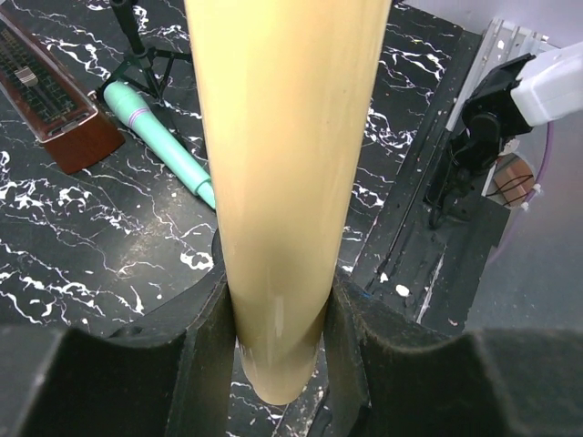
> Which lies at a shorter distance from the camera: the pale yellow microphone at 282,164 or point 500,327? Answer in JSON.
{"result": "pale yellow microphone at 282,164"}
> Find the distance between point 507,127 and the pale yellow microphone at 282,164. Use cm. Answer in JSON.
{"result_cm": 43.8}
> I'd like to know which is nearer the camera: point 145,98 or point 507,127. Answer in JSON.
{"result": "point 507,127"}
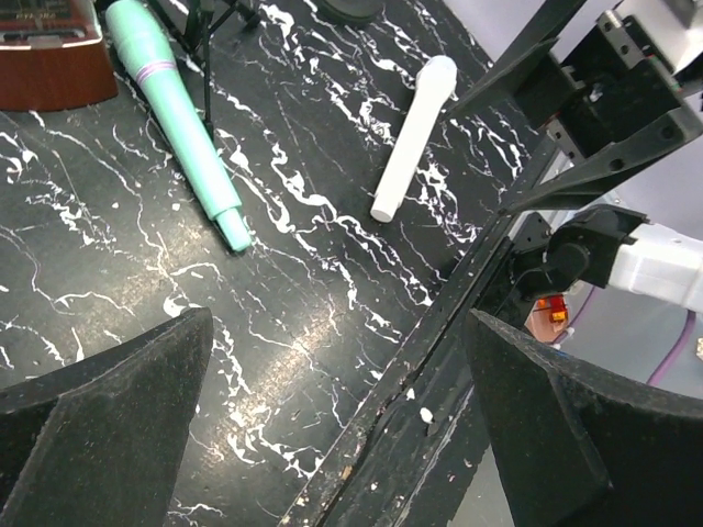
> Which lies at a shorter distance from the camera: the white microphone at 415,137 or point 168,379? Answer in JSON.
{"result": "point 168,379"}
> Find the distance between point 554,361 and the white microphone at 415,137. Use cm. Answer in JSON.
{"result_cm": 43.1}
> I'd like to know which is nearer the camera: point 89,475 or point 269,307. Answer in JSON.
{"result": "point 89,475"}
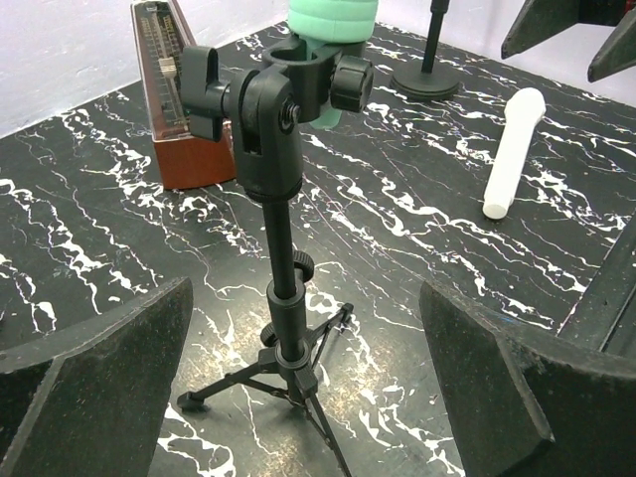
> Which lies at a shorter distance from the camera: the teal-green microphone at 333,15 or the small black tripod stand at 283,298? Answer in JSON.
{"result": "teal-green microphone"}
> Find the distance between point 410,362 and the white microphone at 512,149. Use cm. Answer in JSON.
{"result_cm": 29.9}
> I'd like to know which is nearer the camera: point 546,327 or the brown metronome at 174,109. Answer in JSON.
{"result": "point 546,327"}
